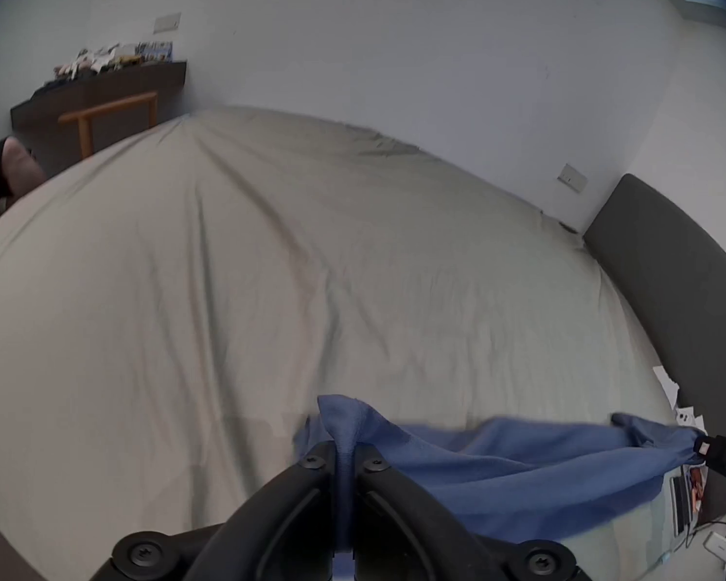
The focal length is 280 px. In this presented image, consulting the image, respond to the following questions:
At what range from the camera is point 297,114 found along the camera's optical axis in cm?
109.0

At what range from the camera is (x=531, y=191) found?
1196 mm

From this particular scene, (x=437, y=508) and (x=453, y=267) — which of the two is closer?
(x=437, y=508)

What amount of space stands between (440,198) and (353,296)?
518mm

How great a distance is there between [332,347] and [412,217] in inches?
14.84

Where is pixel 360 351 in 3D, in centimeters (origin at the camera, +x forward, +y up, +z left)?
(27.5, -6.2, 0.2)

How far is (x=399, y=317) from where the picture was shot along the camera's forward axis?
0.329 meters

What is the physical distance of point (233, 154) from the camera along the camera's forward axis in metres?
0.574

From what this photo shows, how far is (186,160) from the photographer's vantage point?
0.505m

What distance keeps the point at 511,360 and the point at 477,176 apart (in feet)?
3.602

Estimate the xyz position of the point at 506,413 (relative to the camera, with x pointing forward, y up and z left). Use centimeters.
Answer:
(27.0, -13.7, -16.8)

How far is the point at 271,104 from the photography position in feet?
3.554

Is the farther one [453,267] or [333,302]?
[453,267]

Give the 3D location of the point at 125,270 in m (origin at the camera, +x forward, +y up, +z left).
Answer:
(0.253, 0.034, 0.285)

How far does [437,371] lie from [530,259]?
1.750 ft

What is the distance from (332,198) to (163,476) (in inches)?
19.50

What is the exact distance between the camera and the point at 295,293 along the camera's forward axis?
0.307 m

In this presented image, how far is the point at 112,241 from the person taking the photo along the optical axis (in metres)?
0.277

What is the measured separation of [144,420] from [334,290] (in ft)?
0.799

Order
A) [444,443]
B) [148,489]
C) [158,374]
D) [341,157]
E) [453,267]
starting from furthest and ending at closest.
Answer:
[341,157], [453,267], [444,443], [158,374], [148,489]

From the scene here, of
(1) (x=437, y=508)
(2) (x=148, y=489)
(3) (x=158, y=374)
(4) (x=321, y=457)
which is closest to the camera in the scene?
(1) (x=437, y=508)

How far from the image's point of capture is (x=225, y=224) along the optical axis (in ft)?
1.198

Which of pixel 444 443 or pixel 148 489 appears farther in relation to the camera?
pixel 444 443
